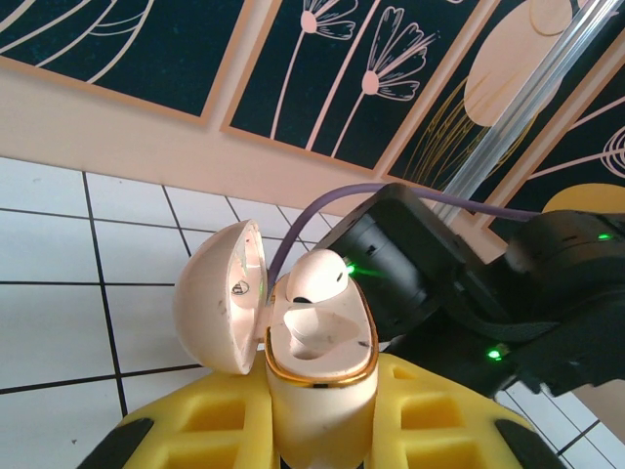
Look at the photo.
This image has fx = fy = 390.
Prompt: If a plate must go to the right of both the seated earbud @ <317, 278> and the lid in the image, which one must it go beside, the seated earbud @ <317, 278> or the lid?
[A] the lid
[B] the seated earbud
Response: [B] the seated earbud

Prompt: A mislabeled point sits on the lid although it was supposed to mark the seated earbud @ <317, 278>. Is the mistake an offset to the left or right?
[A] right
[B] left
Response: [B] left

